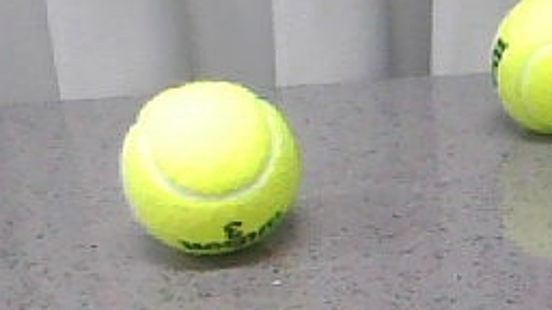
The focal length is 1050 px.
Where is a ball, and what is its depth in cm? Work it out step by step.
Location: (210, 153)
Edge pixels: (121, 167), (298, 167)
Size in pixels = 298 - 121 = 177 px
Actual size: about 6.6 cm
Depth = focal length * actual size / size in pixels = 1050 * 6.6 / 177 = 39.2 cm
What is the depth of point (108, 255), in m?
0.43
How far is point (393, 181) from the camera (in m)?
0.48
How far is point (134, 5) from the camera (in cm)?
62.9
